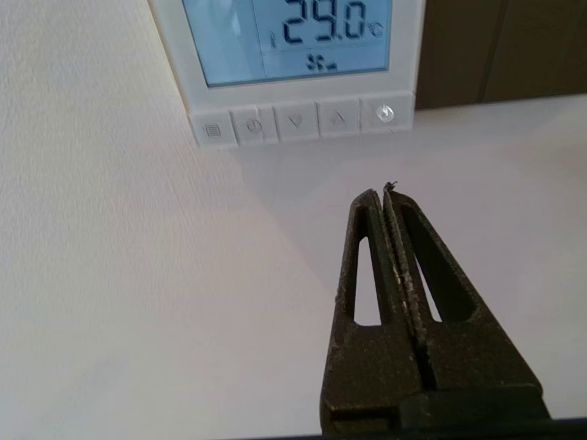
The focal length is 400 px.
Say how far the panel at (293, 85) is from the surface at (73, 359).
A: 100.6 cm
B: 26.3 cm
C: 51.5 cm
B
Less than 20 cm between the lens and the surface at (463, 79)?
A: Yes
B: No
A
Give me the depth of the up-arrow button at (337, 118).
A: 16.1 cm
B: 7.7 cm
A
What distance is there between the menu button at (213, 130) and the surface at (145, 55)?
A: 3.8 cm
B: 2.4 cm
A
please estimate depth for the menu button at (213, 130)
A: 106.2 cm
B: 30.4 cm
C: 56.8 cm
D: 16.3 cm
D
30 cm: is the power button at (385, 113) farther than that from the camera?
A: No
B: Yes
A
